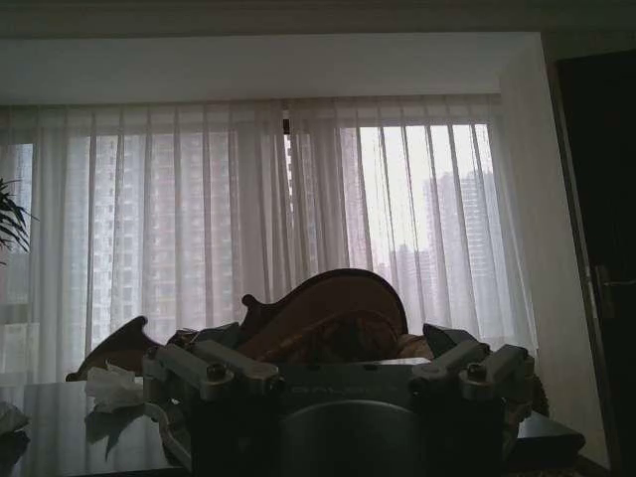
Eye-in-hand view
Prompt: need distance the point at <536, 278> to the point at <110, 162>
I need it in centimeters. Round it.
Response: 279 cm

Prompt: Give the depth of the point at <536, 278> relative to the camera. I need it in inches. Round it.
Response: 86 in

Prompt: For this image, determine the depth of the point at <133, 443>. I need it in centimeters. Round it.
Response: 40 cm

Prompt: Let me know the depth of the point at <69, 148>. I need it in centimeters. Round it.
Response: 265 cm

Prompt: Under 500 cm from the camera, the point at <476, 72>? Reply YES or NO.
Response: YES

